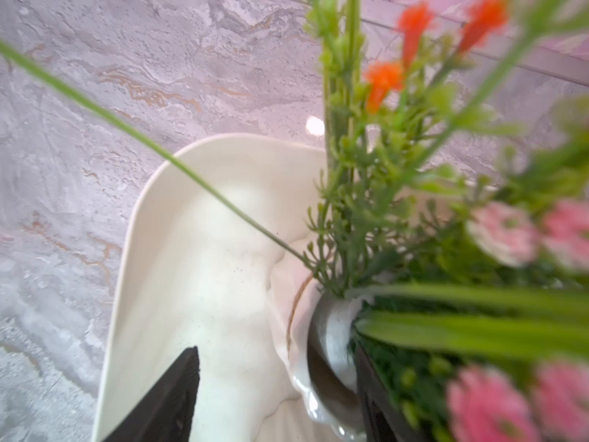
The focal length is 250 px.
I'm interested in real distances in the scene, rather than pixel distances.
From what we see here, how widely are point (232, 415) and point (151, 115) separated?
0.214m

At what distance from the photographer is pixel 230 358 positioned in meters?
0.180

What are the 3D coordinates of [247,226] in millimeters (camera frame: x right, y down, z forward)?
(-36, 4, 183)

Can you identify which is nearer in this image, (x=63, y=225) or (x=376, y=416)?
(x=376, y=416)

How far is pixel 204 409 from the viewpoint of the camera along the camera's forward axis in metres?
0.177

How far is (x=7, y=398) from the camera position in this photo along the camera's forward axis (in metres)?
0.158

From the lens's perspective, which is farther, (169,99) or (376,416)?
(169,99)

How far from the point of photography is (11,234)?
15.9cm

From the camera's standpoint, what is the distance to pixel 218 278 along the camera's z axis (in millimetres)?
179

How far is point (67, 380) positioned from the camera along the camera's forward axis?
16.4 cm

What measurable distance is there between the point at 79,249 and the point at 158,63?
139 mm

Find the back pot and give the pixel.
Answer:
(334,333)

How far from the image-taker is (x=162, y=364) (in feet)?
0.562

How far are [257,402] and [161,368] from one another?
0.239ft

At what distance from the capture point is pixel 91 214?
0.168 metres

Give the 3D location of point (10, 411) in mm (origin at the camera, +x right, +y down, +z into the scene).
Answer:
(-194, 122, 158)
